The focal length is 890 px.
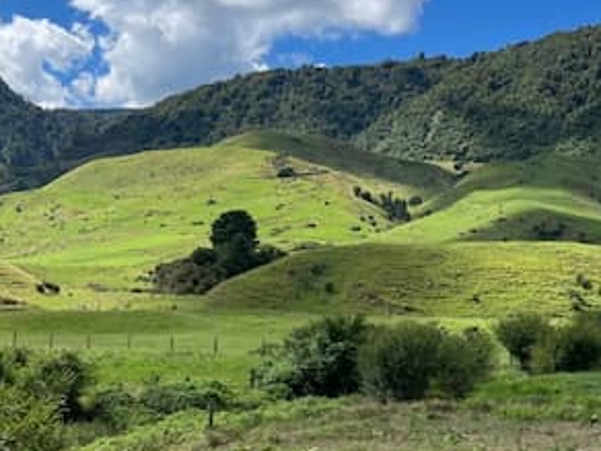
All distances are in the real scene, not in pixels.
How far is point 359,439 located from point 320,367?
1492 centimetres

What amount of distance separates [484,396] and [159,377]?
18486mm

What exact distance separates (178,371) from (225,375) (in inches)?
117

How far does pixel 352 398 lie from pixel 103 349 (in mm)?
25170

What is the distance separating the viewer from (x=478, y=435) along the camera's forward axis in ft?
114

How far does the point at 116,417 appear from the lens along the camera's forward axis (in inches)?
1696

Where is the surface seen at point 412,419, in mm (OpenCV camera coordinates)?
(4938, 8595, 38775)

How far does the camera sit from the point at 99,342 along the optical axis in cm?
7090

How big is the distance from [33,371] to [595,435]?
22.6m

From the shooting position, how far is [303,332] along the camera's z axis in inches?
2038

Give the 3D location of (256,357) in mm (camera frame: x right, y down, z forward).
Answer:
(-2971, 9053, 61302)

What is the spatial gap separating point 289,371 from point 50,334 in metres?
32.5

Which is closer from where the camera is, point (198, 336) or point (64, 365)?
point (64, 365)

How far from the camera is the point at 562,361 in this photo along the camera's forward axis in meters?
58.9

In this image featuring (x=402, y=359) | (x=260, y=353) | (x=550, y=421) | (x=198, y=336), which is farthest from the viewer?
(x=198, y=336)

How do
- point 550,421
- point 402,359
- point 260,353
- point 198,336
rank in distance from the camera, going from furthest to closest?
point 198,336 → point 260,353 → point 402,359 → point 550,421

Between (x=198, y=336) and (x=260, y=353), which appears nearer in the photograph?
(x=260, y=353)

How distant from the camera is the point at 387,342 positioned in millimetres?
47199

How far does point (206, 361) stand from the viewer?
2320 inches

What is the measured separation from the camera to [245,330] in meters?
80.1

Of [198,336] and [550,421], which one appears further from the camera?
[198,336]

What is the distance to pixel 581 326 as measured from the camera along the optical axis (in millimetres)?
59931

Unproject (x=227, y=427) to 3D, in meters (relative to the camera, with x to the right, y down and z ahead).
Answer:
(-3.06, 8.55, 37.80)
